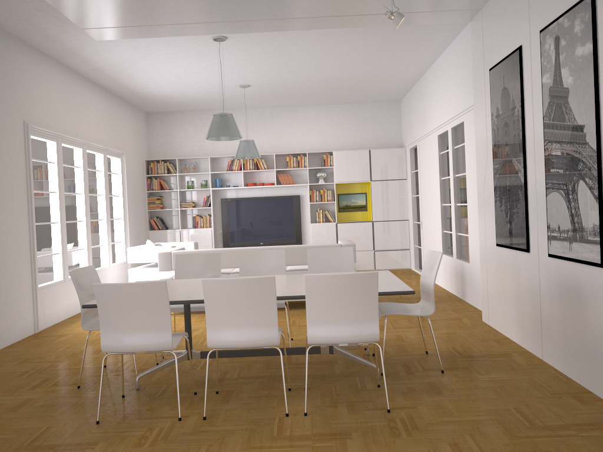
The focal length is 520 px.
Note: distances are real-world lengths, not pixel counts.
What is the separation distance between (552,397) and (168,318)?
262 cm

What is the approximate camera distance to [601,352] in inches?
135

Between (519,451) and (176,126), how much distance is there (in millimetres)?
9637

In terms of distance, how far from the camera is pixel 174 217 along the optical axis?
11.0 m

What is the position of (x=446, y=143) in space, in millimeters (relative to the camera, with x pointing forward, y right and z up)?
(7778, 2154, 1070)

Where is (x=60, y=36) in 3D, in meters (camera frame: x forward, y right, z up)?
(6.17, -2.85, 2.11)

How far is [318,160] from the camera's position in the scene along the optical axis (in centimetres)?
1095

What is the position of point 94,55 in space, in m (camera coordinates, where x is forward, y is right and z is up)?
(6.95, -2.76, 2.12)

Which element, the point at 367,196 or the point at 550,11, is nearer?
the point at 550,11

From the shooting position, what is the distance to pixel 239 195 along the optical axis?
11.0 m

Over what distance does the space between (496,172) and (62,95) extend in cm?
574

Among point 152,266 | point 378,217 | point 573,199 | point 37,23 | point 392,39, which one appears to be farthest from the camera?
point 378,217

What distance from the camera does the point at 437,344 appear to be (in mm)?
4941

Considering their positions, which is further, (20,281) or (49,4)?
(20,281)

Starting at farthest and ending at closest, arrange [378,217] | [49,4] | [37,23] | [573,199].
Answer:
[378,217], [37,23], [49,4], [573,199]

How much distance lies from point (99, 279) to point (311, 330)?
2228 millimetres

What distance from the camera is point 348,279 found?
331cm

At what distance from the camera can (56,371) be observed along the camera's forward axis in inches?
183

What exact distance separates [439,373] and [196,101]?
7601 mm

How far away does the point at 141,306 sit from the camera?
11.1 feet

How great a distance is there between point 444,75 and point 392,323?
3.77 m

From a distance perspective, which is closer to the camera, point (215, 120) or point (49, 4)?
point (49, 4)

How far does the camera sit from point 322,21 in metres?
5.56
